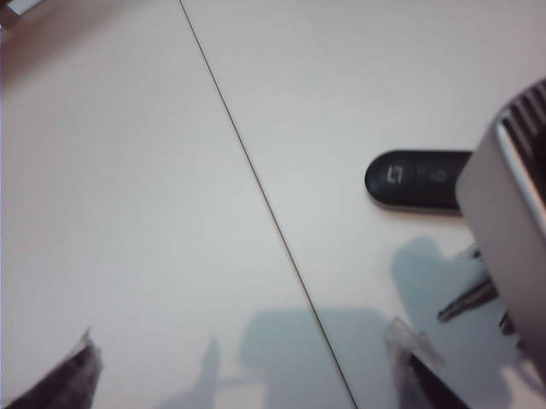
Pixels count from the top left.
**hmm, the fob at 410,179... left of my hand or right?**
right

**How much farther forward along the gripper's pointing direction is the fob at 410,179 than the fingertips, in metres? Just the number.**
0.124

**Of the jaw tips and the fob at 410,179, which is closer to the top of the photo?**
the fob at 410,179

